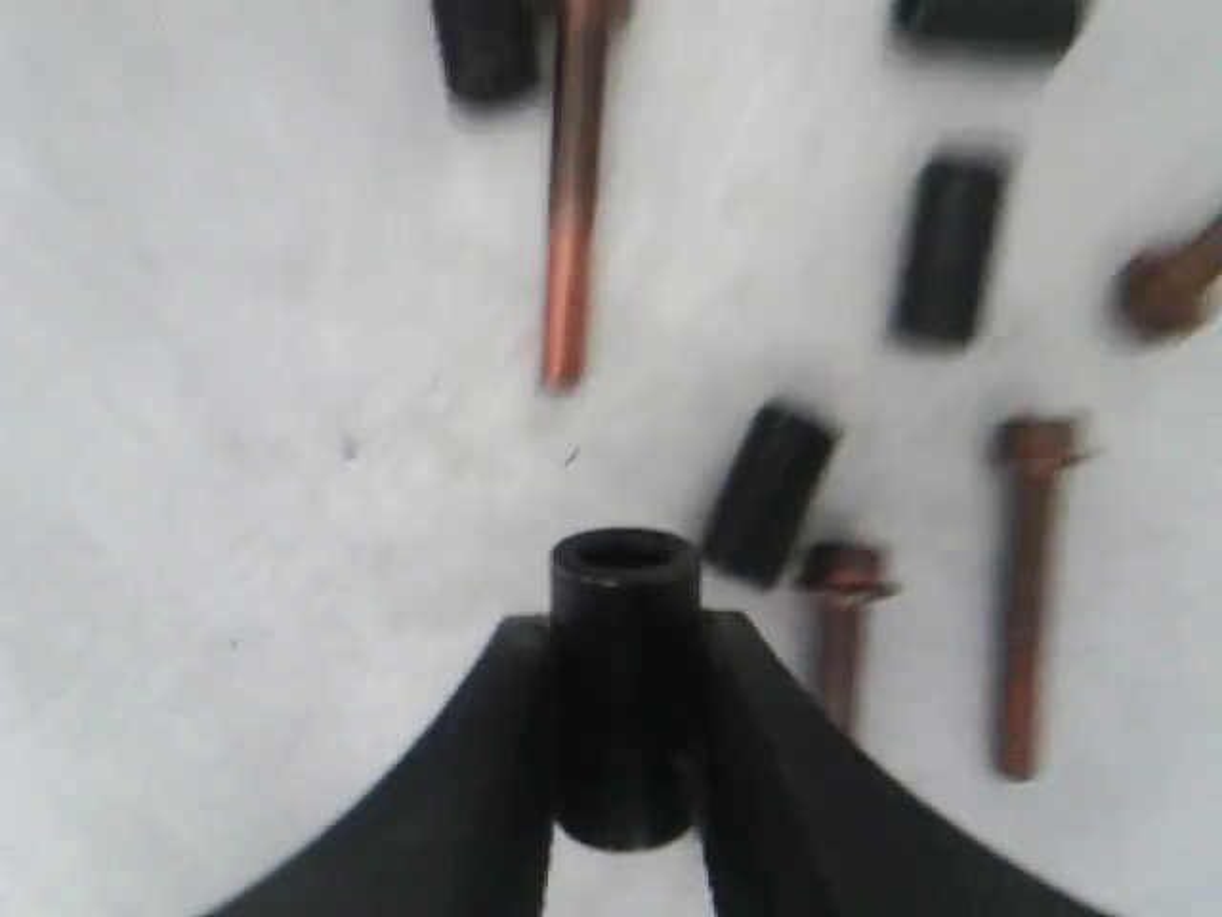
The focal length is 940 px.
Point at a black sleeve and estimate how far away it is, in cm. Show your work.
Pixel: (623, 715)
Opposite edges: (627, 528), (627, 851)
Size in pixels = 851 - 528 = 323 px
Actual size ~ 3.6 cm
Depth = focal length * actual size / size in pixels = 940 * 3.6 / 323 = 10.5 cm
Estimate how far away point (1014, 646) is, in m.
0.228
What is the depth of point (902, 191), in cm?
24.0
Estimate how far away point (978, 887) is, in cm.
6.3
